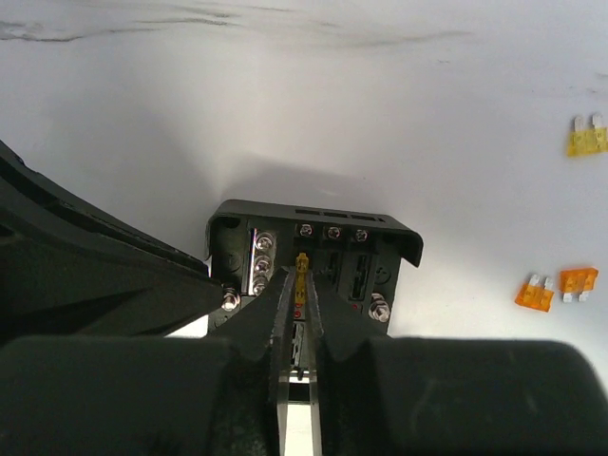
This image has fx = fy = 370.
In the depth comparison of pixel (535, 287) and pixel (149, 417), the closer one is pixel (149, 417).
distance from pixel (535, 287) to pixel (274, 98) is roughly 7 in
Straight-line distance, pixel (404, 72) to pixel (145, 344): 7 in.
Pixel (274, 98) appears at a camera distance of 7 in.
Between pixel (145, 344) and pixel (404, 72), the nearer to the camera turns out to be pixel (145, 344).
The camera is separated from pixel (406, 19) by 6 in.
Pixel (214, 204) lies at roughly 7 in from the camera.
